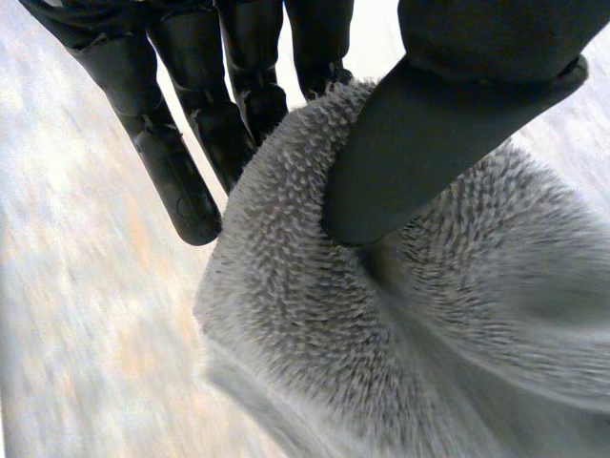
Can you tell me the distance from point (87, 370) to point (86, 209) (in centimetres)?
23.4

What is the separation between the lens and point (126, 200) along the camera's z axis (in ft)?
1.888

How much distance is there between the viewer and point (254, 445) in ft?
1.711

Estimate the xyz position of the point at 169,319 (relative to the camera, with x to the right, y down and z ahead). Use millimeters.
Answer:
(-200, 128, 547)

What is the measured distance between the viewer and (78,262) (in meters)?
0.546

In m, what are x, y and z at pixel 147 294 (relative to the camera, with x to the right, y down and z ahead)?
(-0.234, 0.092, 0.551)

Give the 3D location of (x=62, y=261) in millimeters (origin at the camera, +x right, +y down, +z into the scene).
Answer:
(-356, 44, 543)

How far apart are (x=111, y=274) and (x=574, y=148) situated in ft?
2.684

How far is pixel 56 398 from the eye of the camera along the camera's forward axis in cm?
50.8

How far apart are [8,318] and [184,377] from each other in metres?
0.260

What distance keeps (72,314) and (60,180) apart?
0.665 feet

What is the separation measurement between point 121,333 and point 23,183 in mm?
271

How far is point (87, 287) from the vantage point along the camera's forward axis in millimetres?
542

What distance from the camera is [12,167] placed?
558mm

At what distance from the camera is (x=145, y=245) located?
1.855 feet

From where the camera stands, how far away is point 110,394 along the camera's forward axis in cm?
51.6

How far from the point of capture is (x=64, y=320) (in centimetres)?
52.8

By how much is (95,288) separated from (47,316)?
7.3cm
